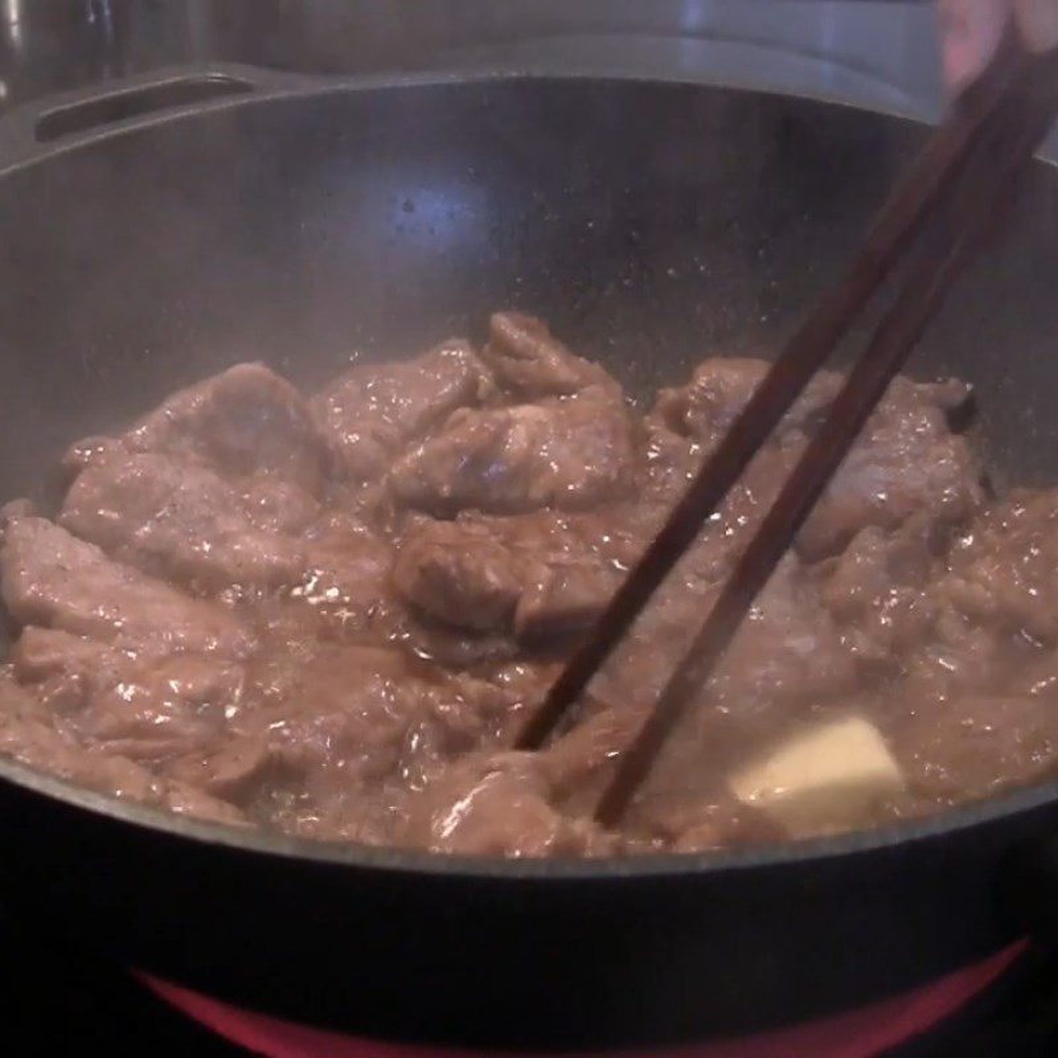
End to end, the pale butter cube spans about 0.03 m.
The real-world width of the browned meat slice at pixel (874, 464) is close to 0.05 m.
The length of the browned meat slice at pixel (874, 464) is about 0.09 m.
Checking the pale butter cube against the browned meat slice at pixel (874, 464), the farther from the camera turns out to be the browned meat slice.
